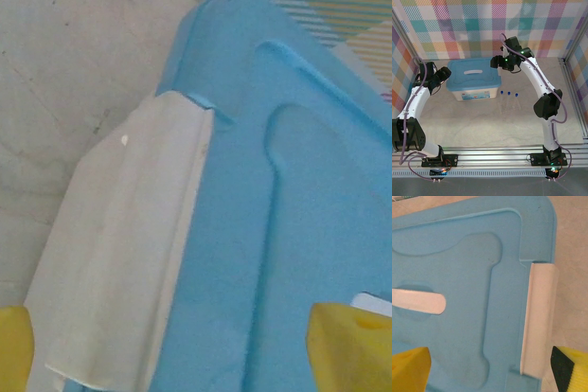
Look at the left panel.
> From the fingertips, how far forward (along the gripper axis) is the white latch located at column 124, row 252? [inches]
1.2
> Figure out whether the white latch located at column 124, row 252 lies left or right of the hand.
left
